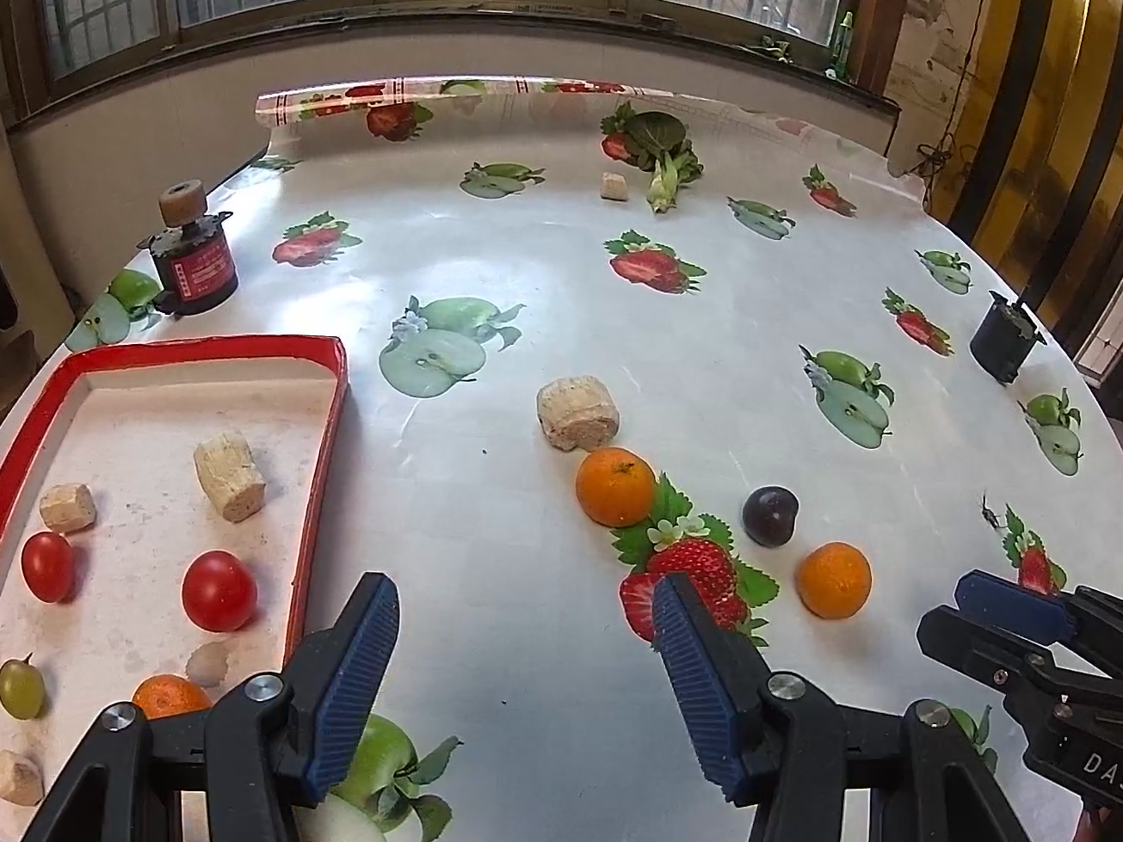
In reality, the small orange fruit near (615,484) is 3 cm wide.
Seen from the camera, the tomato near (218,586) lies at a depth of 17 cm.
